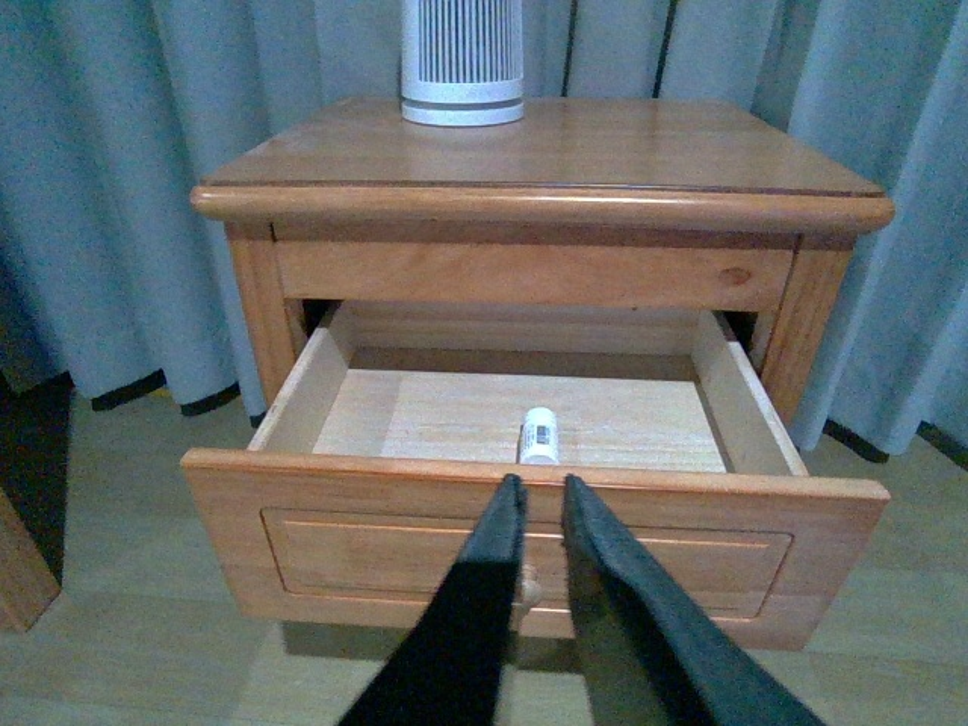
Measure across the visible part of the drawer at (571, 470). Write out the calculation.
Physical size ≈ 36.0 cm
Edge pixels: (191, 452), (879, 486)
Apparent size = √((879 - 191)² + (486 - 452)²) = 689 px
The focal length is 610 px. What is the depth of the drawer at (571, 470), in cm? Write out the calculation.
Depth = focal length · physical size / apparent size = 610 · 36.0 / 689 = 31.9 cm
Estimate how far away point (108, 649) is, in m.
0.633
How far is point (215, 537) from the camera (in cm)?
35.3
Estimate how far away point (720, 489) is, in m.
0.305
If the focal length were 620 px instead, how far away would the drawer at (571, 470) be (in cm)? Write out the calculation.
Depth = focal length · physical size / apparent size = 620 · 36.0 / 689 = 32.4 cm
